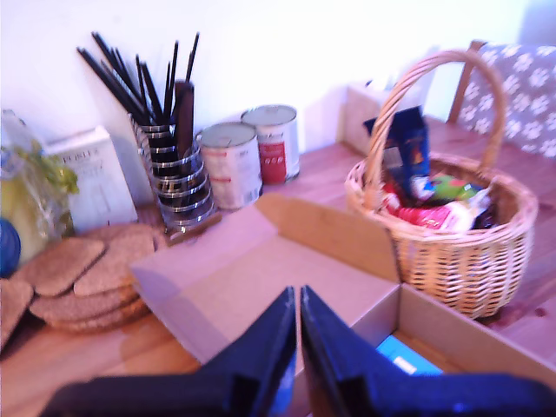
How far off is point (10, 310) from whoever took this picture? Maybe 489 mm.
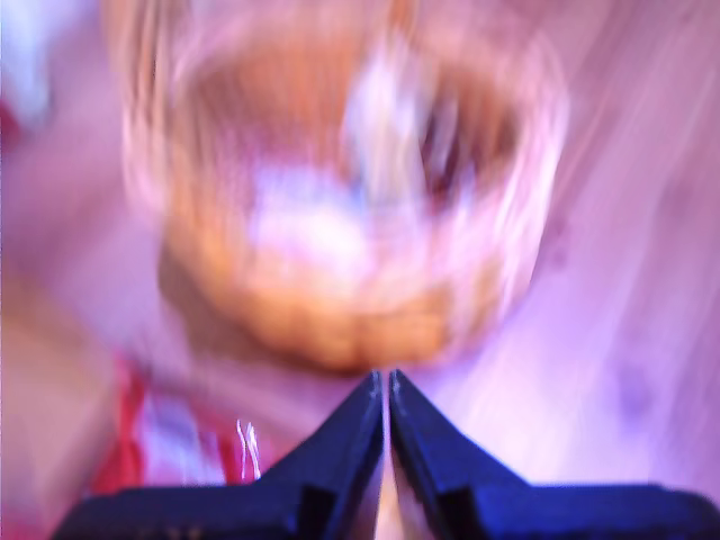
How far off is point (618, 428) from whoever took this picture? Maybe 261 mm.
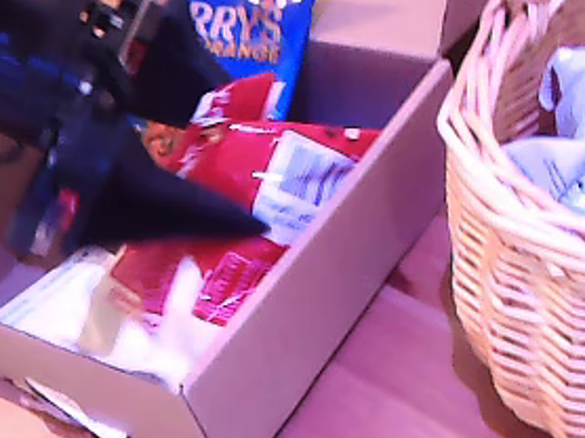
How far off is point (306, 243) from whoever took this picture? Maybe 355 mm.
